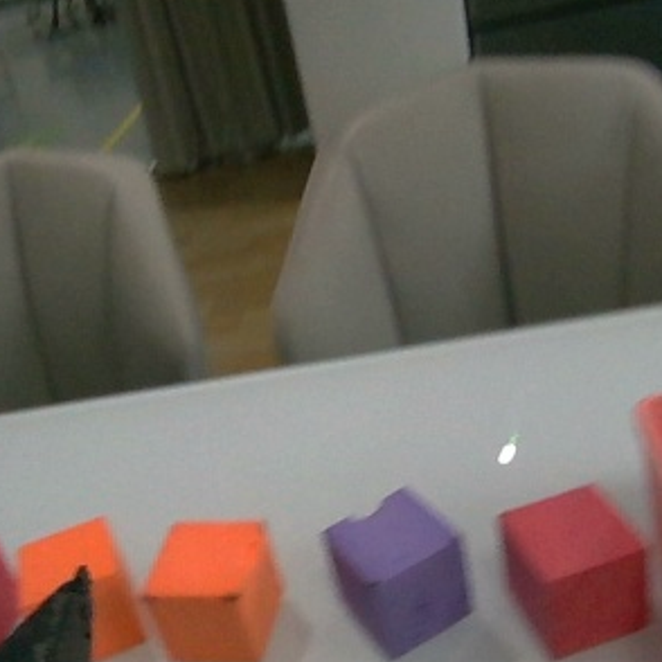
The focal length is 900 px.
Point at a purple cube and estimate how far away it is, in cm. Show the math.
Pixel: (399, 555)
Endpoints: (373, 515), (437, 634)
Span in the image = sqrt((437 - 373)**2 + (634 - 515)**2) = 135 px
True span ~ 7.7 cm
Depth = focal length * true span / span in the image = 900 * 7.7 / 135 = 51.3 cm
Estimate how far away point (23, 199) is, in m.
1.017
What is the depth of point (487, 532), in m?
0.580
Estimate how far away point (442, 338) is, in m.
0.993
